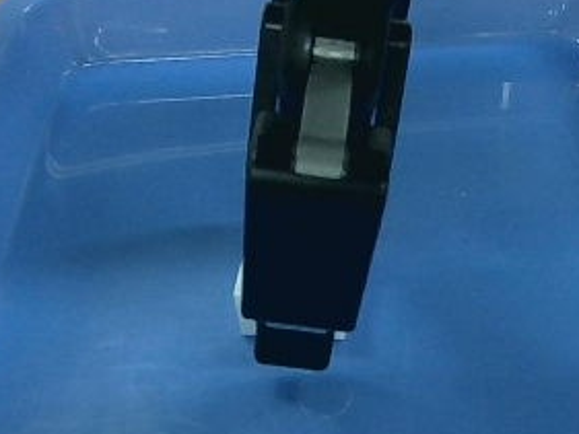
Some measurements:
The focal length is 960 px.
Q1. How far apart, point to point, are point 256,410 and point 87,375? (in cm)
A1. 5.4 centimetres

Q2. Using depth, how far is point 176,70 from point 448,214? (in cm)
A2. 13.7 centimetres

Q3. How far does point 402,266 lie from the point of view of this shot? (in cm)
A3. 31.1 centimetres

Q4. Depth to point 87,375, please. (in cm)
A4. 29.2 centimetres

Q5. Depth to point 176,70, please. (in cm)
A5. 39.7 centimetres

